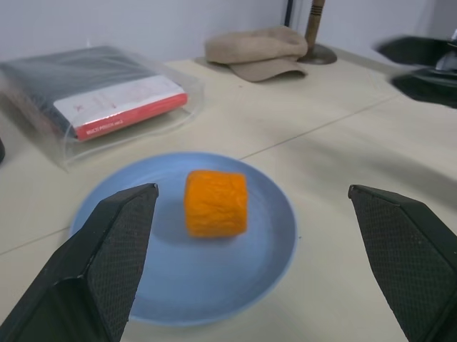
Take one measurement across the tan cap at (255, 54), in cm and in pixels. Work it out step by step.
Physical span: about 21.4 cm
Edge pixels: (210, 61), (307, 48)
Span in the image = sqrt((307 - 210)^2 + (61 - 48)^2) = 98 px
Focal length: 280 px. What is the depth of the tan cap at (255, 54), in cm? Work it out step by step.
Distance from the camera = focal length * physical span / span in the image = 280 * 21.4 / 98 = 61.1 cm
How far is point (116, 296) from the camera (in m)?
0.068
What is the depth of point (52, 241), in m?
0.247
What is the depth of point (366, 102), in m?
0.533
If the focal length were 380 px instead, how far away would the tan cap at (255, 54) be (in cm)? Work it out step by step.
Distance from the camera = focal length * physical span / span in the image = 380 * 21.4 / 98 = 83.0 cm
